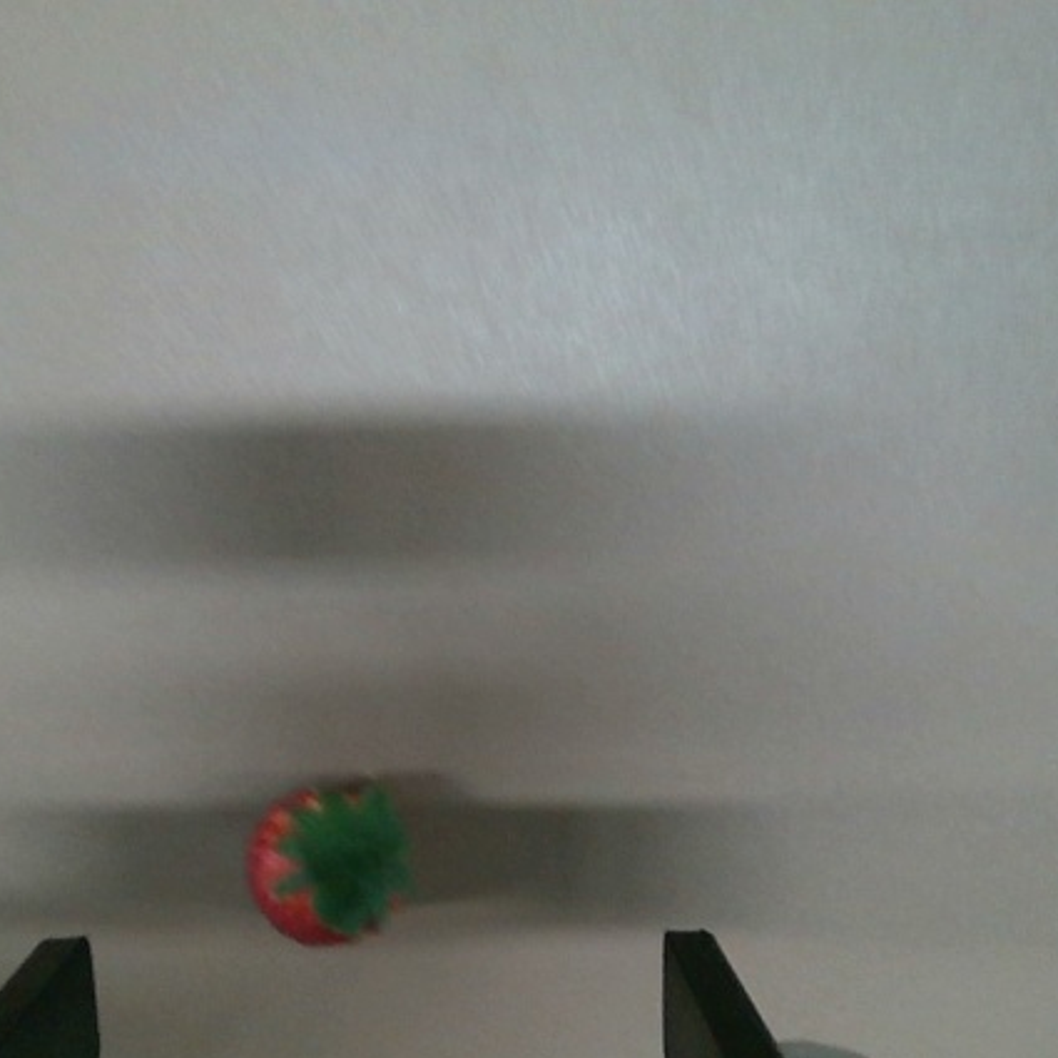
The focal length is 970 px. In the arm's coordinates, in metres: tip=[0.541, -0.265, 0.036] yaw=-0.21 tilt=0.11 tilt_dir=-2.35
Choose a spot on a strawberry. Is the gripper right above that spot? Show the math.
Strawberry: at (324, 862)
Where the gripper would land: (398, 860)
Offset right in the image ≈ -0.014 m
Offset up in the image ≈ 0.003 m
Image right, in the arm's axes = (cos(yaw), sin(yaw)) = (cos(-0.21), sin(-0.21)) = (0.978, -0.208)
Image up, in the arm's axes = (-sin(yaw), cos(yaw)) = (0.208, 0.978)
Move = offset right × image right + offset up × image up = -0.014 × (0.978, -0.208) + 0.003 × (0.208, 0.978) = (-0.013, 0.006) m
Goal = tip + move = (0.541, -0.265) + (-0.013, 0.006) = (0.528, -0.259) m
Distance to move = √((-0.013)² + 0.006²) = 0.014 m
Lined up (within 0.02 m)? 0.014 < 0.02, so yes
